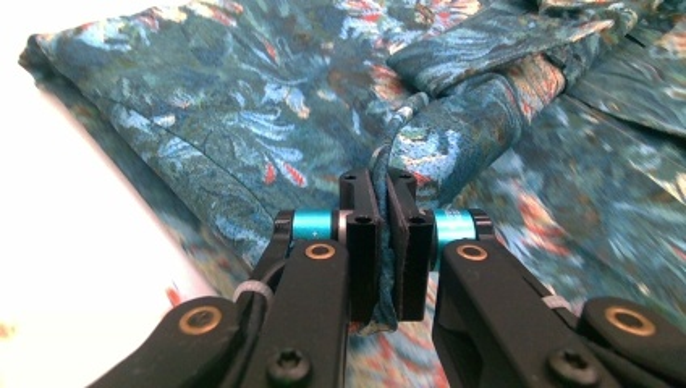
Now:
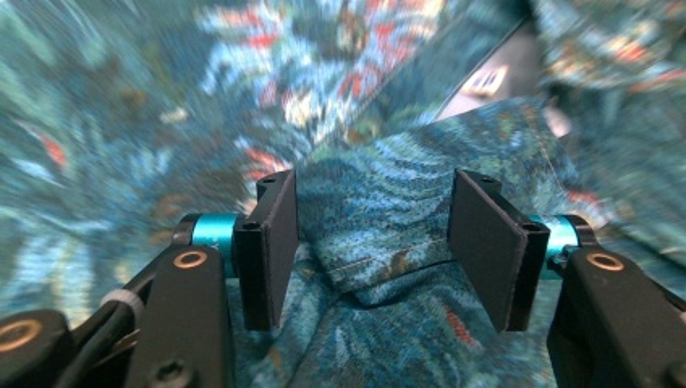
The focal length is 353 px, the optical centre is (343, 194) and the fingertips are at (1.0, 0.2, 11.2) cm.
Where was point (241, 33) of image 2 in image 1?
[359, 12]
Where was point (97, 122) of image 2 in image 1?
[288, 44]
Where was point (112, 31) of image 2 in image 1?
[293, 3]
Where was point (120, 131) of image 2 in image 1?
[299, 50]
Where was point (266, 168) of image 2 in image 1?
[383, 73]
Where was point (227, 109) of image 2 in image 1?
[355, 47]
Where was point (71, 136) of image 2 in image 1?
[277, 46]
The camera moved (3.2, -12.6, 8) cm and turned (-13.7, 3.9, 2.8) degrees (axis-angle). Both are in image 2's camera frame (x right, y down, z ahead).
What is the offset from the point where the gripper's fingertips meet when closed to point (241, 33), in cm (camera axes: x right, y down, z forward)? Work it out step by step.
Match in image 1: (359, 12)
Lens distortion: small
With the camera's turn undone = (359, 12) rotated by (13.7, -3.9, -2.8) degrees = (323, -113)
Shift in y = -113 - 33 = -146 px
Pixels from centre = -113 - 194 = -307 px
Depth = (focal length * move down - pixels from centre * move ahead) / shift = (353 * (-12.6) - (-307) * 8) / (-146) = (-4447.8 - (-2456)) / (-146) = -1991.8 / (-146) = 13.6 cm
Right of the camera = (x - centre x) * depth / focal length = (241 - 343) * 13.6 / 353 = -3.9 cm
Down from the camera = (y - centre y) * depth / focal length = (33 - 194) * 13.6 / 353 = -6.2 cm
Offset = (right, down, depth) - fingertips = (-3.9, -6.2, 13.6) - (1.0, 0.2, 11.2) = (-4.9, -6.4, 2.4) cm
Would the fingertips close on that exact spot? no
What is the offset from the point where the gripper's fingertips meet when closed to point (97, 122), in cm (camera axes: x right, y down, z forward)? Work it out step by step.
Match in image 1: (288, 44)
Lens distortion: small
With the camera's turn undone = (288, 44) rotated by (13.7, -3.9, -2.8) degrees = (242, -69)
Shift in y = -69 - 122 = -191 px
Pixels from centre = -69 - 194 = -263 px
Depth = (focal length * move down - pixels from centre * move ahead) / shift = (353 * (-12.6) - (-263) * 8) / (-191) = (-4447.8 - (-2104)) / (-191) = -2343.8 / (-191) = 12.3 cm
Right of the camera: about -8.7 cm
Down from the camera: about -2.6 cm
Offset = (right, down, depth) - fingertips = (-8.7, -2.6, 12.3) - (1.0, 0.2, 11.2) = (-9.7, -2.8, 1.1) cm
Would the fingertips close on that exact spot? no
